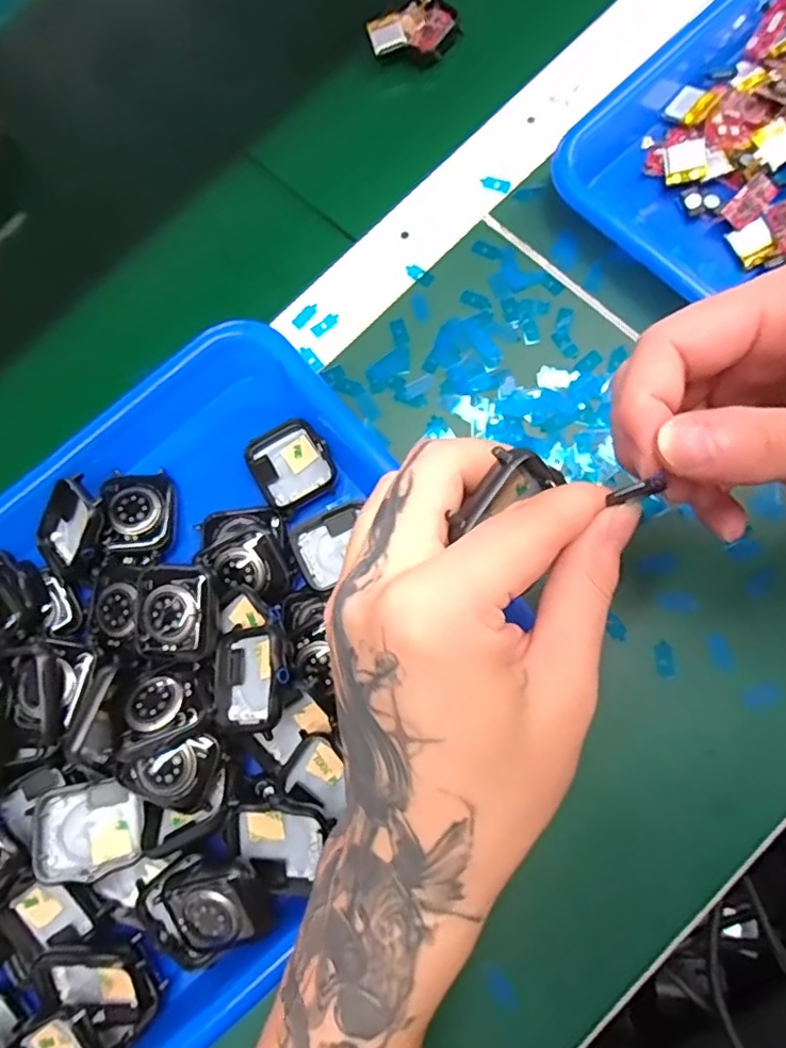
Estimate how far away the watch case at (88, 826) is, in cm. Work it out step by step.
Edges: (31, 832), (143, 832)
True size: about 4.8 cm
Size in the image = 143 - 31 = 112 px
Focal length: about 620 px
Distance from the camera = focal length * true size / size in the image = 620 * 4.8 / 112 = 26.6 cm
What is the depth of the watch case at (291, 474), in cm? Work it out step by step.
Edges: (272, 431), (310, 499)
True size: about 3.9 cm
Size in the image = sqrt((310 - 272)^2 + (499 - 431)^2) = 78 px
Distance from the camera = focal length * true size / size in the image = 620 * 3.9 / 78 = 31.0 cm
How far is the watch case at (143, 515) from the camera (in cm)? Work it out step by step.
Edges: (138, 475), (138, 557)
True size: about 4.1 cm
Size in the image = 557 - 475 = 82 px
Distance from the camera = focal length * true size / size in the image = 620 * 4.1 / 82 = 31.0 cm
